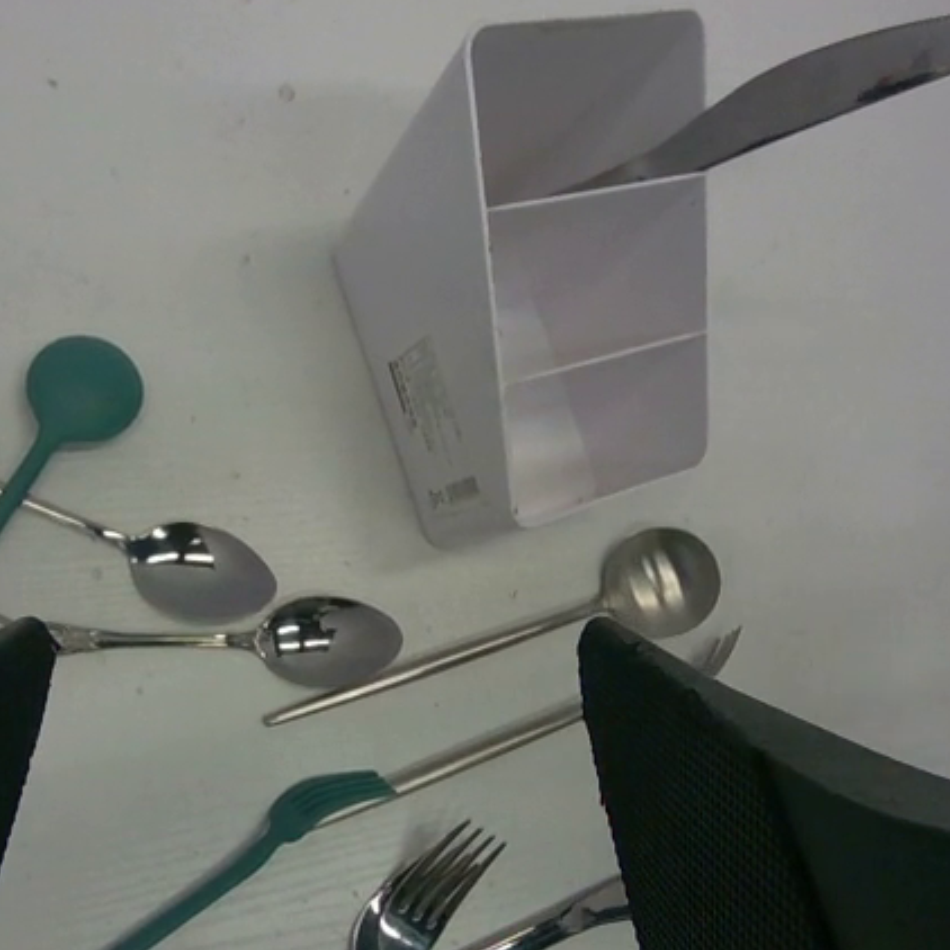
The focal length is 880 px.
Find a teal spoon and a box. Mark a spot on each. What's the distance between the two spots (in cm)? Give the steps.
Teal spoon: at (84, 386), depth ≈ 32.4 cm
Box: at (530, 323), depth ≈ 39.5 cm
Difference in the image plane ≈ 18.4 cm
Depth difference = 39.5 - 32.4 = 7.1 cm
Total distance = √(difference in the image plane² + depth difference²) = √(18.4² + 7.1²) = 19.7 cm
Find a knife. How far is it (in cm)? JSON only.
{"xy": [829, 82], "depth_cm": 26.8}
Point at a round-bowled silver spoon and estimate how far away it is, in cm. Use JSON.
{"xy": [194, 572], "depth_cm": 32.3}
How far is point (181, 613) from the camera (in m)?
0.324
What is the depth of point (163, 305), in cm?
34.8
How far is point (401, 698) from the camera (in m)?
0.357
